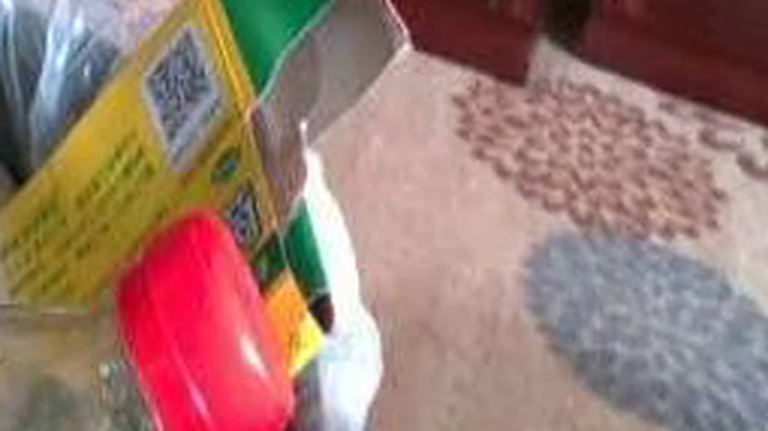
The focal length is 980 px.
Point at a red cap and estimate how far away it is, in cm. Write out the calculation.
Location: (200, 339)
Edges: (137, 373), (269, 320)
Span in pixels = √((269 - 137)² + (373 - 320)²) = 142 px
True span ≈ 2.3 cm
Distance = focal length × true span / span in pixels = 980 × 2.3 / 142 = 15.9 cm
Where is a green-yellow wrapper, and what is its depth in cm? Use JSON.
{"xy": [176, 106], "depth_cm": 21.9}
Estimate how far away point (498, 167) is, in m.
1.044
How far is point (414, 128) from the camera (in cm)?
107.7
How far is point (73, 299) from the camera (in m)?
0.224
